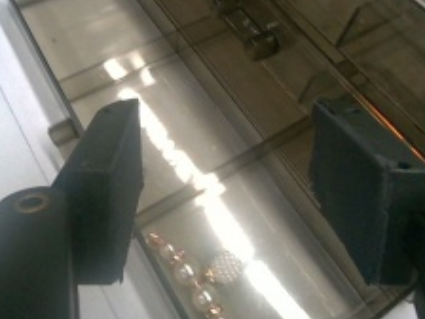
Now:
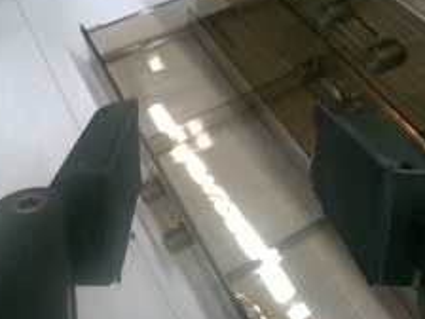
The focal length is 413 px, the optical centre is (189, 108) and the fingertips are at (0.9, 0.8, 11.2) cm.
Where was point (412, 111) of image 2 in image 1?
[324, 38]
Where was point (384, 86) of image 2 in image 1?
[296, 13]
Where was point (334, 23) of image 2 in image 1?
out of view
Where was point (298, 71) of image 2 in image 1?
[215, 3]
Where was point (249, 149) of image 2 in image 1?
[173, 92]
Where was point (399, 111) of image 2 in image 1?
[312, 39]
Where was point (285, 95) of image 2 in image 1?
[213, 39]
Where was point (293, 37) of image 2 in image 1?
out of view
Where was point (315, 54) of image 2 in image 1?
out of view
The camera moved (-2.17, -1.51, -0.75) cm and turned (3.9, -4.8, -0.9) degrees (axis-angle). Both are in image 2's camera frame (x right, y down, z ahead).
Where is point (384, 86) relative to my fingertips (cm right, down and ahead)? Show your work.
Same point in image 1: (296, 13)
Lens distortion: small
With the camera's turn undone = (296, 13) rotated by (-3.9, 4.8, 0.9) degrees = (333, 42)
Shift in x = 333 - 384 = -51 px
Pixels from centre = 333 - 189 = 144 px
Depth = (focal length * move right - pixels from centre * move ahead) / shift = (413 * (-2.17) - 144 * (-0.75)) / (-51) = (-896.21 - (-108)) / (-51) = -788.21 / (-51) = 15.5 cm
Right of the camera = (x - centre x) * depth / focal length = (384 - 189) * 15.5 / 413 = 7.3 cm
Down from the camera = (y - centre y) * depth / focal length = (86 - 108) * 15.5 / 413 = -0.8 cm
From the fingertips = (right, down, depth) - fingertips = (7.3, -0.8, 15.5) - (0.9, 0.8, 11.2) = (6.4, -1.6, 4.3) cm
Would closing now pinch that exact spot? no
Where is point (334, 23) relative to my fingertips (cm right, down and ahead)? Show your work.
Same point in image 1: out of view, so can't triangulate
Estimated depth: about 15.2 cm
Right of the camera = (x - centre x) * depth / focal length = (334 - 189) * 15.2 / 413 = 5.3 cm
Down from the camera = (y - centre y) * depth / focal length = (23 - 108) * 15.2 / 413 = -3.1 cm
From the fingertips = (right, down, depth) - fingertips = (5.3, -3.1, 15.2) - (0.9, 0.8, 11.2) = (4.4, -3.9, 4.0) cm
Would closing now pinch that exact spot? no
